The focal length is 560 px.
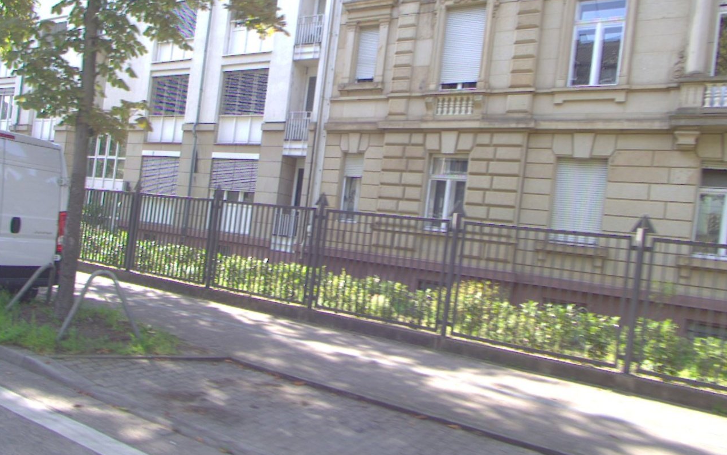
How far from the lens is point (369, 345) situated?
8.27m

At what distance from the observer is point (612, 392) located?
283 inches

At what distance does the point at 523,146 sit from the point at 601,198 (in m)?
2.16

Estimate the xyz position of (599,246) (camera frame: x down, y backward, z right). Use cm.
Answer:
(43, -1338, 549)

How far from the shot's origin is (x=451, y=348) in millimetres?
8444

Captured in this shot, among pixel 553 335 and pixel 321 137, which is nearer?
pixel 553 335

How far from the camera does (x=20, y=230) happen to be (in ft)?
25.8

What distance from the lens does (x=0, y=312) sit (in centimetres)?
651

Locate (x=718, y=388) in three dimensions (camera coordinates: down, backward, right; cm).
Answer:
(187, -694, 428)

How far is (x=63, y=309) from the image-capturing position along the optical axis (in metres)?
6.85

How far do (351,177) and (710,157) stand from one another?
9284mm

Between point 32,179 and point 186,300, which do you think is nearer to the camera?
point 32,179

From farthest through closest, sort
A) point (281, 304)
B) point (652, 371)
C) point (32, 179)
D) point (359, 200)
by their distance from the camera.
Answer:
point (359, 200), point (281, 304), point (652, 371), point (32, 179)

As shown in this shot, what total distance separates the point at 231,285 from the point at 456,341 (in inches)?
202

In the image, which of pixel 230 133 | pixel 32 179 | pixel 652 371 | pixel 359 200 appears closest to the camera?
pixel 32 179

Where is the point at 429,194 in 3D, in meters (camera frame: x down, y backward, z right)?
(-0.88, -15.74, 1.83)

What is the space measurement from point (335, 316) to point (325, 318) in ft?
0.70

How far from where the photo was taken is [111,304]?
362 inches

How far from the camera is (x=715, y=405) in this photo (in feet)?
22.3

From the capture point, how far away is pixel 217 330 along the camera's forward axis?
808cm

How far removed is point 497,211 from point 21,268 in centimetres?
1048

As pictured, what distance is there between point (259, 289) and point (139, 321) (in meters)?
3.15

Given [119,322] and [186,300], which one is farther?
[186,300]
